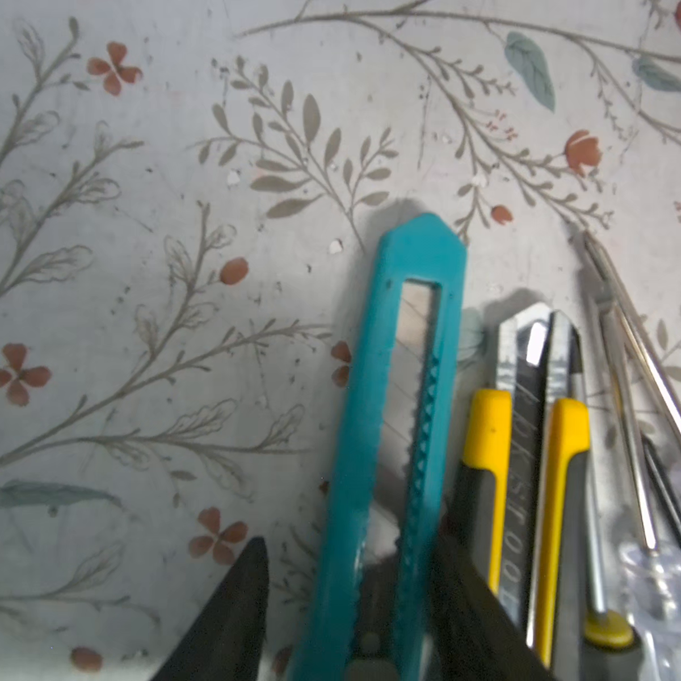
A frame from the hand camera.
If the teal knife at [399, 383] were moved to the other side of the yellow-and-black knife at [532, 471], which way would it travel in the picture, left or right?
Answer:
right
Shifting the yellow-and-black knife at [532, 471] which way, left or right in the camera view, would widen the horizontal gap between it and the teal knife at [399, 383]?
Answer:
right
